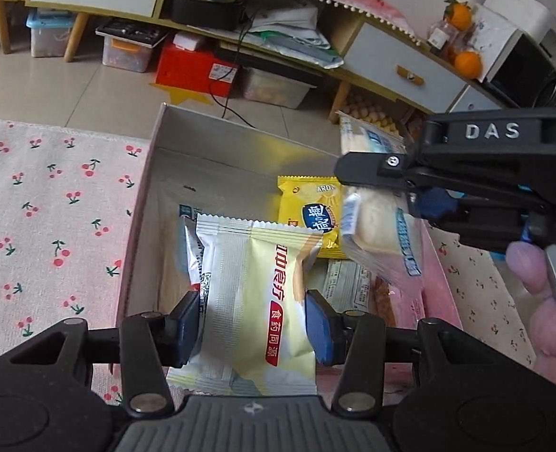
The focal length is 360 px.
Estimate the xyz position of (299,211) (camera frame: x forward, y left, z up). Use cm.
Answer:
(27.1, -1.7, 1.1)

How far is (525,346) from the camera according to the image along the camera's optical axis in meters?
0.322

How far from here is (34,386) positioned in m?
0.053

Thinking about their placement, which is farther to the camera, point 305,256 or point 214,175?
point 214,175

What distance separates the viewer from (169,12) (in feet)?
2.500

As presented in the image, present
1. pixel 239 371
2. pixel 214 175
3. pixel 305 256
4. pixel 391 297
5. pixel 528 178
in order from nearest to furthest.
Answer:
pixel 528 178, pixel 239 371, pixel 305 256, pixel 391 297, pixel 214 175

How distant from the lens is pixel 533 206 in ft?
0.390

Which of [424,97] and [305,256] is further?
[424,97]

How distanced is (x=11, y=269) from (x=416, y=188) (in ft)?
0.740

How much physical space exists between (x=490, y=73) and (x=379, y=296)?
1109 millimetres

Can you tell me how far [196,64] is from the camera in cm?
88.1

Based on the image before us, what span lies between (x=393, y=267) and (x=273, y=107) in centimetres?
97.1

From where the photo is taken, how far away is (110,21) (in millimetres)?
762

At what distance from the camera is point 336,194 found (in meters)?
0.282

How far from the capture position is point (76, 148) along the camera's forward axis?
0.243 metres

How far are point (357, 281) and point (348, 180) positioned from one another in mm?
93

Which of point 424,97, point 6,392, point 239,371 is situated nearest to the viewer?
point 6,392

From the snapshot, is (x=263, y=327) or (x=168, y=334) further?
(x=263, y=327)

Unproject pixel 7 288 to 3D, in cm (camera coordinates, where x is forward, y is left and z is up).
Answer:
(15.8, 15.5, -3.8)

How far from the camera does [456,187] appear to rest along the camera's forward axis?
0.131m

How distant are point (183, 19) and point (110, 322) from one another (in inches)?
33.13

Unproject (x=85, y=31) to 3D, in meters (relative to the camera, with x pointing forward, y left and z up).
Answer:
(0.796, 0.546, 0.562)

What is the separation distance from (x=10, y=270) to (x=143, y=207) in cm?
9.3
